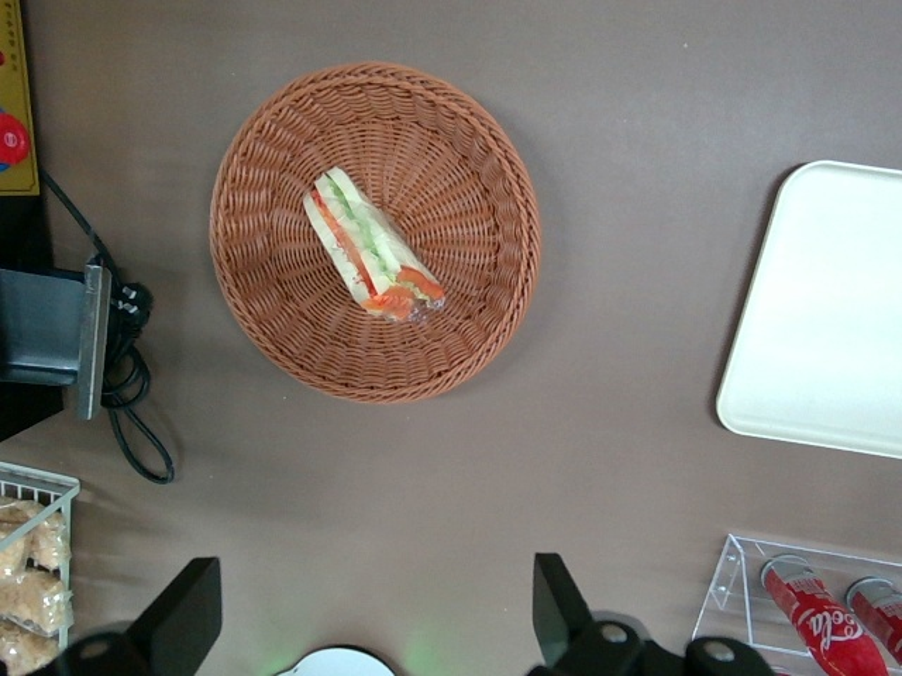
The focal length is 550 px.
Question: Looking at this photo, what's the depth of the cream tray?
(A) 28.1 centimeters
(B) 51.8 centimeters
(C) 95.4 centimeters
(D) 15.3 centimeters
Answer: B

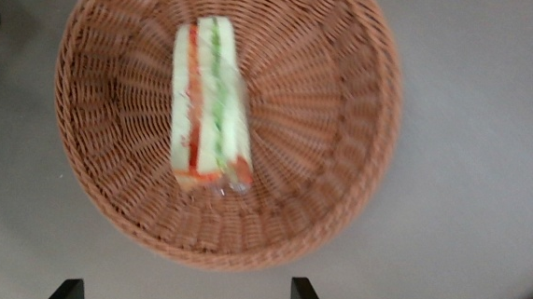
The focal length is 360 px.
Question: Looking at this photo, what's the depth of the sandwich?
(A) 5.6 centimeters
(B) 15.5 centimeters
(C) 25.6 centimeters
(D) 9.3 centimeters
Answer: C

